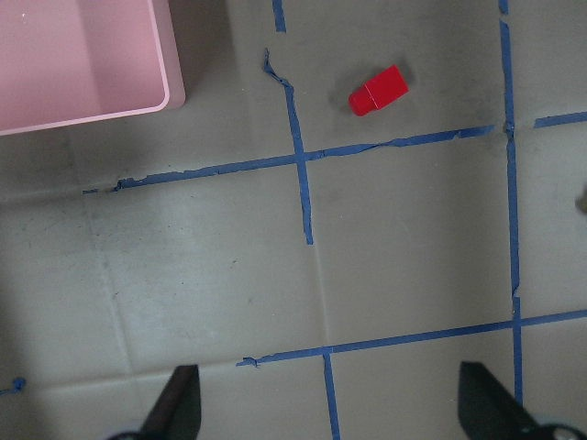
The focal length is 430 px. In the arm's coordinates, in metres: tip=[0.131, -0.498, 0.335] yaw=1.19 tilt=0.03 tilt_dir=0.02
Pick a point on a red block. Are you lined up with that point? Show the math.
Red block: pixel (379, 90)
Going straight down, the gripper lands at: (303, 229)
Error right in the image ≈ 0.081 m
Error up in the image ≈ 0.149 m
Image right, in the arm's axes = (cos(yaw), sin(yaw)) = (cos(1.19), sin(1.19)) = (0.372, 0.928)
Image up, in the arm's axes = (-sin(yaw), cos(yaw)) = (-0.928, 0.372)
Move = error right · image right + error up · image up = 0.081 · (0.372, 0.928) + 0.149 · (-0.928, 0.372) = (-0.108, 0.131) m
Goal = tip + move = (0.131, -0.498) + (-0.108, 0.131) = (0.023, -0.367) m
Length of the move = √((-0.108)² + 0.131²) = 0.170 m
Lined up (within 0.02 m)? 0.170 ≥ 0.02, so no
